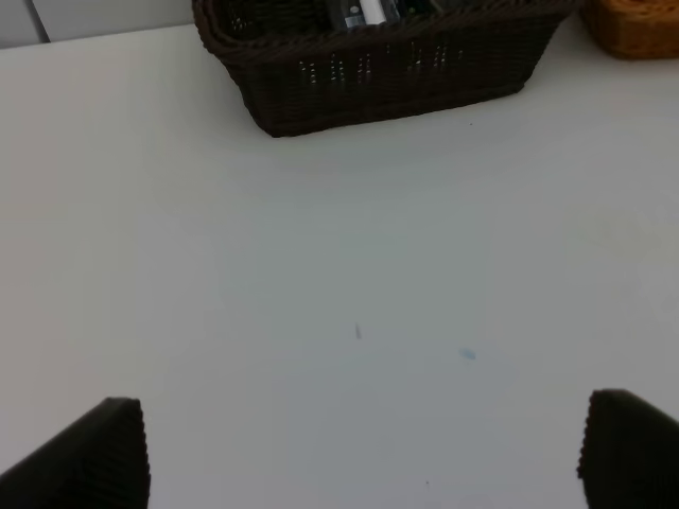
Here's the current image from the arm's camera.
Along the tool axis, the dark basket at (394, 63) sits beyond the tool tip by forty-one centimetres.
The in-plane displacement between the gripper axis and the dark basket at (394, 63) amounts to four centimetres to the right and two centimetres up.
